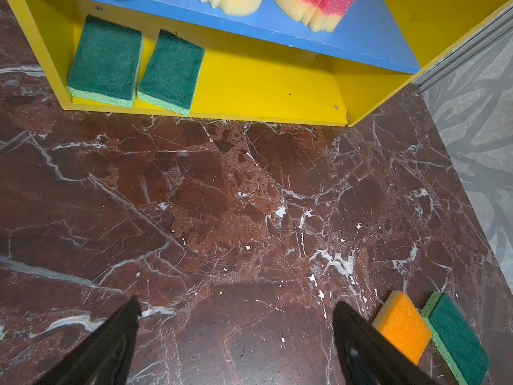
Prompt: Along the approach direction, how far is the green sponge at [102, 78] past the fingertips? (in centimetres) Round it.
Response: Approximately 24 centimeters

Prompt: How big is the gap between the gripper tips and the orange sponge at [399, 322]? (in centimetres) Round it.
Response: Approximately 36 centimeters

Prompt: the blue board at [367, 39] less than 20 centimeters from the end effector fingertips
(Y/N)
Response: N

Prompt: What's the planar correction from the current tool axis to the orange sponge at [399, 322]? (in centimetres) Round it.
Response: Right 25 centimeters / down 22 centimeters

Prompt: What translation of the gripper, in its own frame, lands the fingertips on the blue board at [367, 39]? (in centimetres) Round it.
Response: Right 19 centimeters / up 13 centimeters / forward 30 centimeters

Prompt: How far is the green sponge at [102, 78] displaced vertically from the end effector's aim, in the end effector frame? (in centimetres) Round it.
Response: Up 9 centimeters

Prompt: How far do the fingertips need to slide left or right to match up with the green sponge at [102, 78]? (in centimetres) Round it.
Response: Left 16 centimeters

